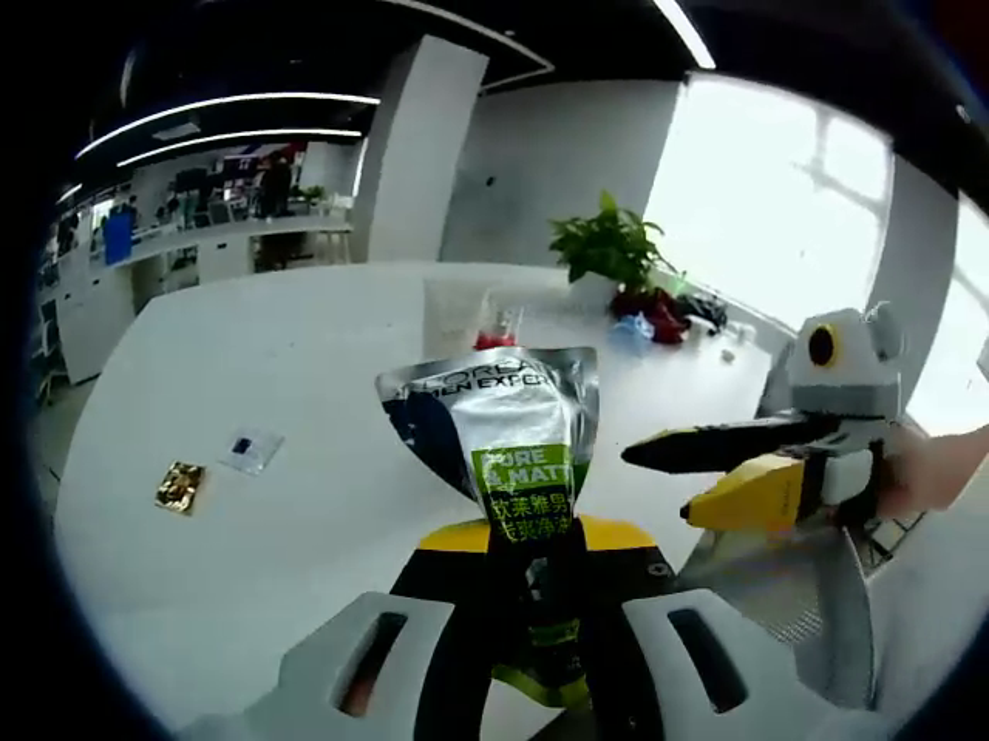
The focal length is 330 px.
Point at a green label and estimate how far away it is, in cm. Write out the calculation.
Pixel: (533, 466)
Opposite edges: (476, 472), (568, 465)
Apparent size = sqrt((568 - 476)**2 + (472 - 465)**2) = 92 px
True size ~ 3.0 cm
Distance from the camera = focal length * true size / apparent size = 330 * 3.0 / 92 = 10.8 cm
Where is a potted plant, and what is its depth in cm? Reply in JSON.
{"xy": [609, 253], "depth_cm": 83.0}
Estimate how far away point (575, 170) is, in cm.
230.5
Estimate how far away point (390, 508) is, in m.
0.264
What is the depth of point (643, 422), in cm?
50.3
